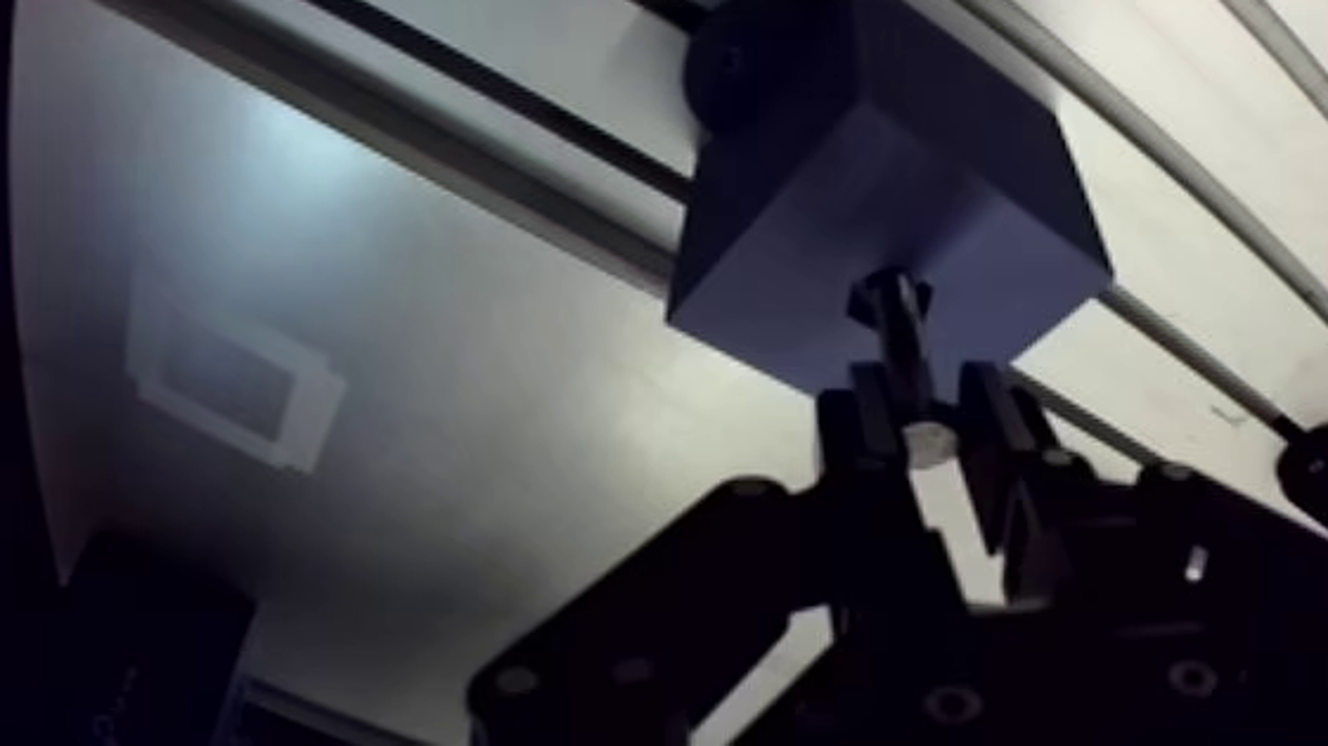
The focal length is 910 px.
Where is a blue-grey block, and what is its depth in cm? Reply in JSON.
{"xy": [886, 159], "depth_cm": 17.7}
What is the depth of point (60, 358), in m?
0.33
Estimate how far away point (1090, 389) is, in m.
0.32
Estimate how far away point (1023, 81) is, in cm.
23.8
